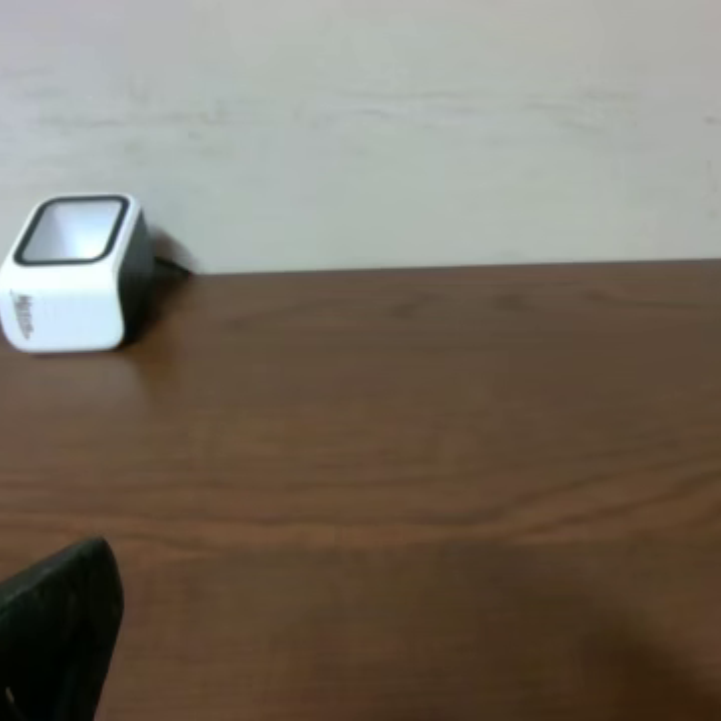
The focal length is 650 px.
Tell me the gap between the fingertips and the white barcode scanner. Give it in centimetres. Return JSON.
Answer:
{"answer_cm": 44.9}
